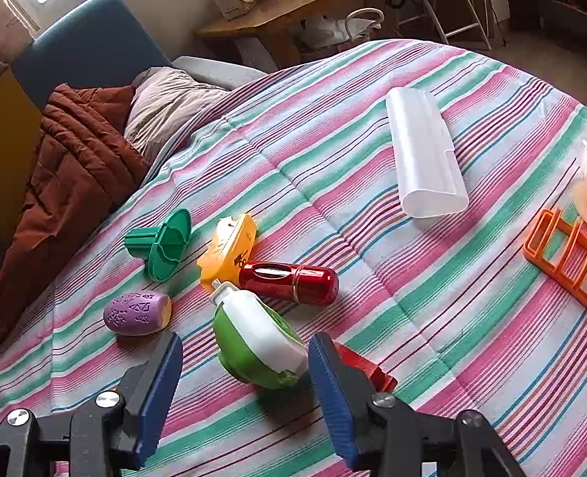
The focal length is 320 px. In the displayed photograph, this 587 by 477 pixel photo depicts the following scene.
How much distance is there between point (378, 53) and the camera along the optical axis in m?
0.41

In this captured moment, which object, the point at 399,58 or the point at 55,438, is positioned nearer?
the point at 55,438

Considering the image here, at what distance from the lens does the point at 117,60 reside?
673 mm

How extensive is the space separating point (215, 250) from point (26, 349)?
1.076 ft

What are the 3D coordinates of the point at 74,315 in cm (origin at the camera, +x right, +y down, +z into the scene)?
(-25.7, 9.1, 29.8)

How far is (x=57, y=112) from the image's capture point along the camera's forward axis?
1.364 feet

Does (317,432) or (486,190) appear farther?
(486,190)

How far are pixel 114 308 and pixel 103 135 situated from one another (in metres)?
0.32

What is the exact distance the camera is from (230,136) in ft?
1.25

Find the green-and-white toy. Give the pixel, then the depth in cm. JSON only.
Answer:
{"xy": [259, 340], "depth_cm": 16.0}

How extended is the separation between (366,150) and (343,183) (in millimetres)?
45

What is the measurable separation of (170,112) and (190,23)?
79.4 centimetres

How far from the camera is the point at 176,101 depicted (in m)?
0.48

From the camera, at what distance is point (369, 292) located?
0.21 metres

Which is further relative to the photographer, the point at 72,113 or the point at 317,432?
the point at 72,113

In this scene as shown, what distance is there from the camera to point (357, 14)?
2.168ft

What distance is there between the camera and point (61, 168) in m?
0.38

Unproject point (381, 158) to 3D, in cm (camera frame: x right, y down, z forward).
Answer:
(8.2, -7.4, 27.6)
